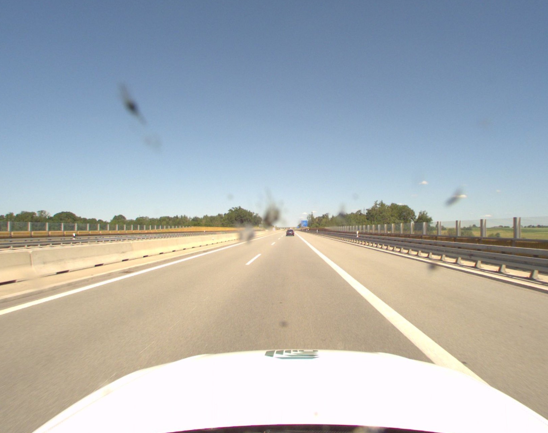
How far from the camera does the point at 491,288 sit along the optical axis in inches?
298

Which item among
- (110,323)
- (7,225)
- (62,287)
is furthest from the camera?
(7,225)

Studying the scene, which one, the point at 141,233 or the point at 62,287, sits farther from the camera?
the point at 141,233

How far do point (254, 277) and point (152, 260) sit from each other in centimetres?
718

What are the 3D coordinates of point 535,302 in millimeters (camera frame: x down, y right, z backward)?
(1669, 5151, -6139)

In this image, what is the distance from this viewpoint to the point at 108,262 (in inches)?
525

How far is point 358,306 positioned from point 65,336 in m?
4.83

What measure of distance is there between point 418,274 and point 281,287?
462 centimetres

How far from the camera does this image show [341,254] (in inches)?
734

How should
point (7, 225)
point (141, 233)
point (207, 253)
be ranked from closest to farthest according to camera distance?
point (207, 253) < point (7, 225) < point (141, 233)

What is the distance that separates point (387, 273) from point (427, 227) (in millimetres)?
10012

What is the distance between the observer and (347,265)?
13070 millimetres

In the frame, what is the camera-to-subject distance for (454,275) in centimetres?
978

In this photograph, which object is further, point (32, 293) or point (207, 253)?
point (207, 253)

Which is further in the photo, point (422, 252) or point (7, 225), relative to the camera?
point (7, 225)

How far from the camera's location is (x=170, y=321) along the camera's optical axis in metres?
5.49

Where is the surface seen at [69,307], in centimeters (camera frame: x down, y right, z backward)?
(180, -405, -662)

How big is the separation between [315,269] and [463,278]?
188 inches

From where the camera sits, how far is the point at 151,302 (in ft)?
22.5

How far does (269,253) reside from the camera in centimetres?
1983

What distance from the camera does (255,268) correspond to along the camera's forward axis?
12463mm

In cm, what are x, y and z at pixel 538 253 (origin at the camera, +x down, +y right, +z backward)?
(96, 707, -838)

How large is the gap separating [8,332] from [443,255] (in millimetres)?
16294
